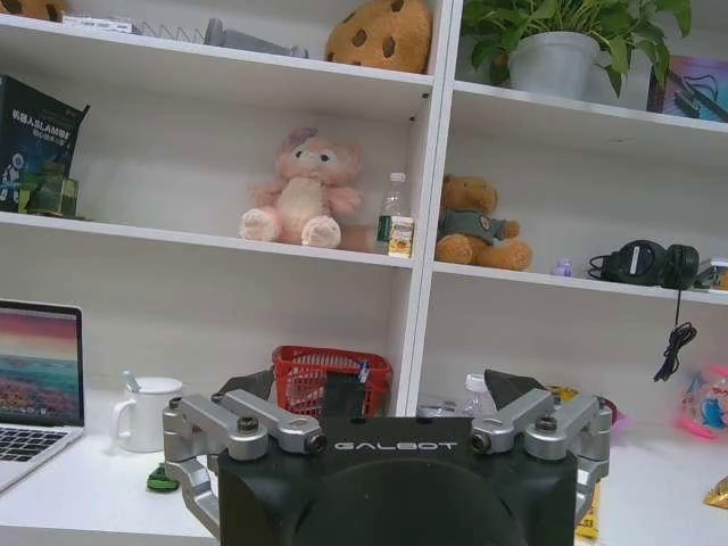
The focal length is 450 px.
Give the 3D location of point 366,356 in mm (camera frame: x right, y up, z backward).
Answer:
(16, -187, -1054)

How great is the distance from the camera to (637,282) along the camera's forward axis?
2.997 feet

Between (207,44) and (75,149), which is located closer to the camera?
(207,44)

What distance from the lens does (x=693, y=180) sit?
112.8 centimetres

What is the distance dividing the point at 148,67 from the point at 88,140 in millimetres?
259

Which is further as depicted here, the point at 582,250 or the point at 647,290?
the point at 582,250

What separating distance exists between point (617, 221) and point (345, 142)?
0.71 metres

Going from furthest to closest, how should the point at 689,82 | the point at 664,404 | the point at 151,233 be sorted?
1. the point at 664,404
2. the point at 689,82
3. the point at 151,233

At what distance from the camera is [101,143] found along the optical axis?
1.01 meters

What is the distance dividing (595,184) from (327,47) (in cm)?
72.7

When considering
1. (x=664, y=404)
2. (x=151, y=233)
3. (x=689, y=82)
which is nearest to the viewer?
(x=151, y=233)

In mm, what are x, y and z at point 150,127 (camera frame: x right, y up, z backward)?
(-479, 342, -1014)

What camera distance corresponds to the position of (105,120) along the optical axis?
1.01 metres

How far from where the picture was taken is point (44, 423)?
2.279ft

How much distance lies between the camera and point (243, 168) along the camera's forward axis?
103.3cm

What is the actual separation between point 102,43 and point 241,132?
0.32 metres

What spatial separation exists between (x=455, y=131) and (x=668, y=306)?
0.70 m

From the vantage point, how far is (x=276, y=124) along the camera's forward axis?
1035 millimetres

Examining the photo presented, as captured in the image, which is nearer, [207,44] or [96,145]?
[207,44]

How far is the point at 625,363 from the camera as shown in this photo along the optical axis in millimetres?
1131

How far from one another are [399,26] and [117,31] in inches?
21.64

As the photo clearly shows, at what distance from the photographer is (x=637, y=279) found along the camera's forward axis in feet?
3.00

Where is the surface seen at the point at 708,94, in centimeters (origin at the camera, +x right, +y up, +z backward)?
(74.7, 39.3, -95.3)
